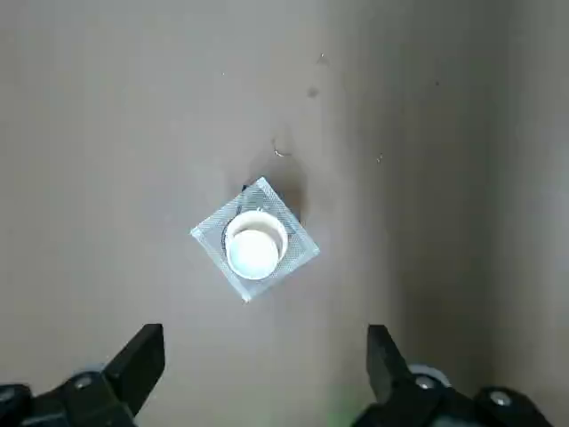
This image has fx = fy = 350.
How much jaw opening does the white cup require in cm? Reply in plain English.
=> A grasp on the white cup requires a jaw opening of about 8.0 cm.
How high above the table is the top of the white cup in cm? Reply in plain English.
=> Measured up from the table, the highest point of the white cup is at 15.4 cm.
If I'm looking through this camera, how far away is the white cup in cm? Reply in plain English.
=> From where the picture was taken, the white cup is about 43.9 cm away.
